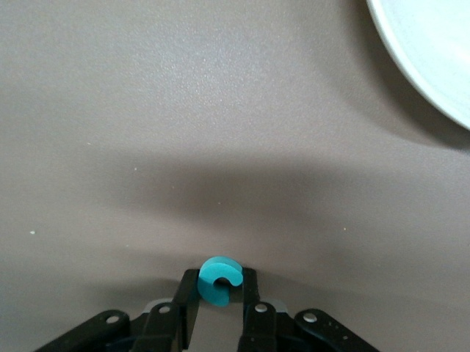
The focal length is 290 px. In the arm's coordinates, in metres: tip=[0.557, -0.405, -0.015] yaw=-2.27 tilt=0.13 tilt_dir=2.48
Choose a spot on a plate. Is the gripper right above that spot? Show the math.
Plate: at (424, 33)
Going straight down, the gripper lands at: (219, 286)
Gap right in the picture ≈ 0.099 m
Gap up in the picture ≈ 0.133 m
Picture right, in the arm's axes = (cos(yaw), sin(yaw)) = (cos(-2.27), sin(-2.27)) = (-0.644, -0.765)
Picture up, in the arm's axes = (-sin(yaw), cos(yaw)) = (0.765, -0.644)
Move = gap right · picture right + gap up · picture up = 0.099 · (-0.644, -0.765) + 0.133 · (0.765, -0.644) = (0.038, -0.161) m
Target = tip + move = (0.557, -0.405) + (0.038, -0.161) = (0.595, -0.566) m
Length of the move = √(0.038² + (-0.161)²) = 0.165 m
Lined up (within 0.02 m)? 0.165 ≥ 0.02, so no
